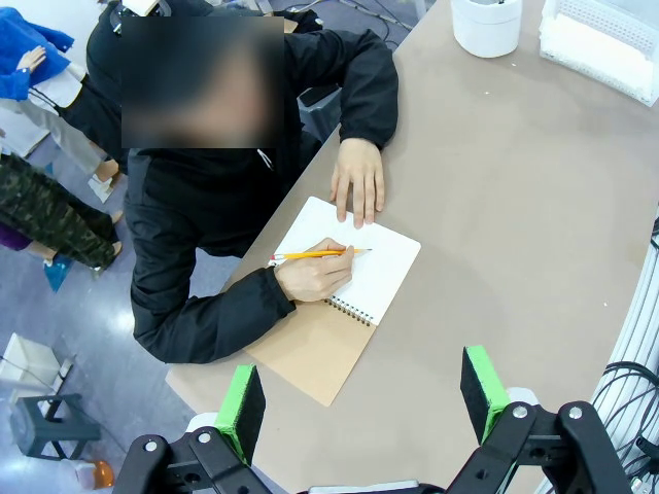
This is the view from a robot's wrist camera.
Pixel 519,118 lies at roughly 0.58 m from the camera.
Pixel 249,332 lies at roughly 0.54 m from the camera.
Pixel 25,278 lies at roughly 2.13 m from the camera.
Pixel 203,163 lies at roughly 0.58 m from the camera.
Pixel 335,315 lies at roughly 0.56 m from the camera.
